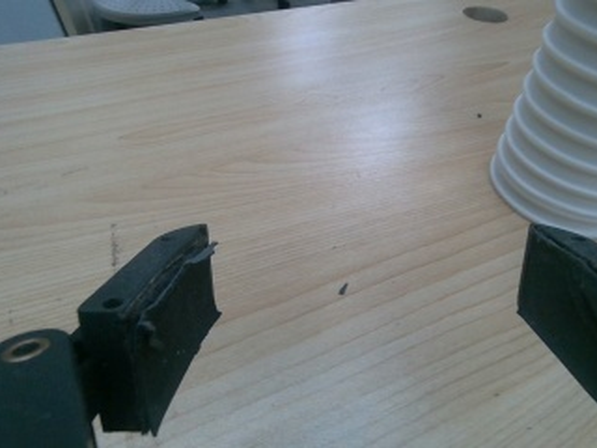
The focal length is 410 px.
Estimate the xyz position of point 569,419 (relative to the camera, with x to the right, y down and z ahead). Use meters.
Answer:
(0.104, 0.075, 0.147)

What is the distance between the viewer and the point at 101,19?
71.98 inches

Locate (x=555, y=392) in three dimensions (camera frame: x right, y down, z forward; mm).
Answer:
(102, 67, 154)

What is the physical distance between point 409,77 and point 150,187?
224 millimetres

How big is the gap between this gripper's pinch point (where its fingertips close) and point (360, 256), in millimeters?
92

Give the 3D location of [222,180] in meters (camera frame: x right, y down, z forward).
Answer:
(-0.044, -0.026, 0.244)

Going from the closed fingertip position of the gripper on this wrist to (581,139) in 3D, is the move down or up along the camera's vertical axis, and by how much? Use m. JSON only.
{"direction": "up", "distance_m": 0.047}

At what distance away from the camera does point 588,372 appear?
0.243 feet

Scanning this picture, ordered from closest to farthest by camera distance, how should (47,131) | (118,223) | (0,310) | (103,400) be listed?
1. (103,400)
2. (0,310)
3. (118,223)
4. (47,131)

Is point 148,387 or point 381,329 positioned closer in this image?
point 148,387

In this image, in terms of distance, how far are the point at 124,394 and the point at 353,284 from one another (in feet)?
0.440

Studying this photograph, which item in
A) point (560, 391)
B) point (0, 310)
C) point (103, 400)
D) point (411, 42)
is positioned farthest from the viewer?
point (411, 42)

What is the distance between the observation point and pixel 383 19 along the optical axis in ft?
1.372

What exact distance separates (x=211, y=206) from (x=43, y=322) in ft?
0.307

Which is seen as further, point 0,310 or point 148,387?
point 0,310

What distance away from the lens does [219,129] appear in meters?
0.279

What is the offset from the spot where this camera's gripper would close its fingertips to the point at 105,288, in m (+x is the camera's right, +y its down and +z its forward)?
(-0.050, 0.004, -0.040)

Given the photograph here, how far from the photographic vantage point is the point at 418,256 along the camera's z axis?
202mm

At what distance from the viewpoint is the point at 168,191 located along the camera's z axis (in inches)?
9.34

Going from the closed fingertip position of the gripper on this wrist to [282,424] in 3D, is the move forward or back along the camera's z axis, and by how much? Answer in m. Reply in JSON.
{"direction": "forward", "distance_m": 0.037}

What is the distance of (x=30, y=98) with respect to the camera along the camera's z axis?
1.010 ft

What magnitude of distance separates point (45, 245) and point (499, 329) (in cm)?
22.1

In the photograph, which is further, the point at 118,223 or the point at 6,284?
the point at 118,223

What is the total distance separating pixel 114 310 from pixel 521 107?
0.721ft

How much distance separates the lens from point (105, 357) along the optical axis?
0.067 m

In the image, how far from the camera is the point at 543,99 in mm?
189

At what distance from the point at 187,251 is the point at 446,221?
0.168m
